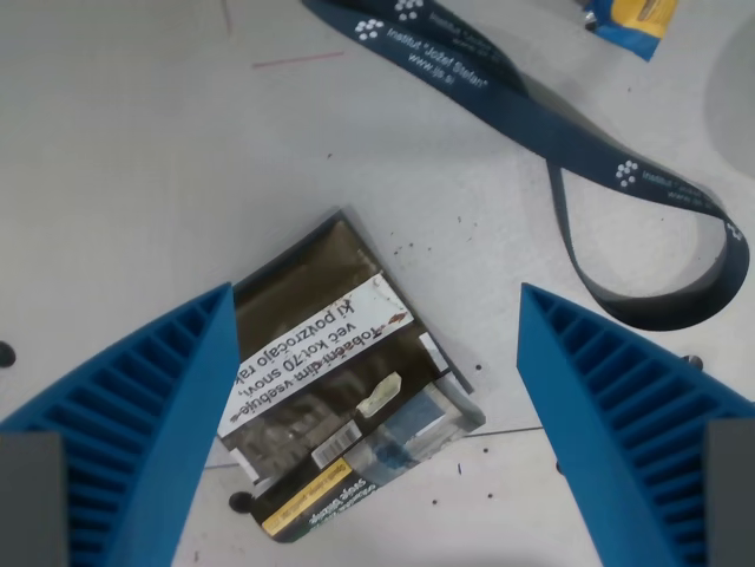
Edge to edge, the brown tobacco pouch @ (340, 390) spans fourteen centimetres.
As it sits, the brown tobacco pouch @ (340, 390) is three centimetres tall.
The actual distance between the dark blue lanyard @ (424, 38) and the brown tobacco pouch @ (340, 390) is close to twenty centimetres.
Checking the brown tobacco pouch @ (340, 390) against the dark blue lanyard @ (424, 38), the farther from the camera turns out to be the brown tobacco pouch.
